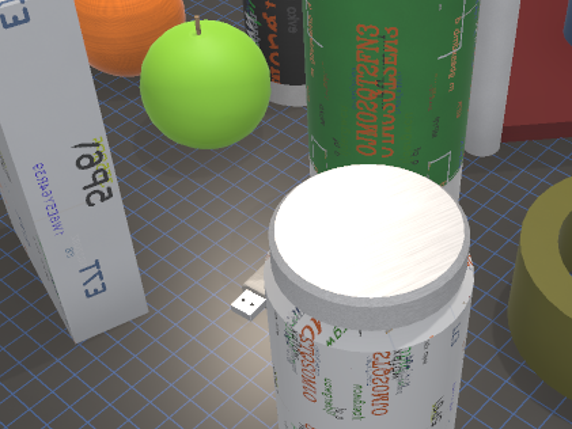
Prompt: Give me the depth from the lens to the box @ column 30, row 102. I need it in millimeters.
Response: 357 mm

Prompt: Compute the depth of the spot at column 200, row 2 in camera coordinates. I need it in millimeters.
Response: 654 mm

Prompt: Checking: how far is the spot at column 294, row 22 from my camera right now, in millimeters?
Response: 528 mm

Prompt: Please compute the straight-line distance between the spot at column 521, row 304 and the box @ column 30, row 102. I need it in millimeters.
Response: 219 mm

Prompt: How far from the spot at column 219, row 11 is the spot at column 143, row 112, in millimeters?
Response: 112 mm

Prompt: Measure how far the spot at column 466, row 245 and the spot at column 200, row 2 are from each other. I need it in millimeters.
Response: 405 mm

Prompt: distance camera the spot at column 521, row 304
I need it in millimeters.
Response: 414 mm

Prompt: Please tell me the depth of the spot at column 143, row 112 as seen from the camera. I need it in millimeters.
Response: 570 mm

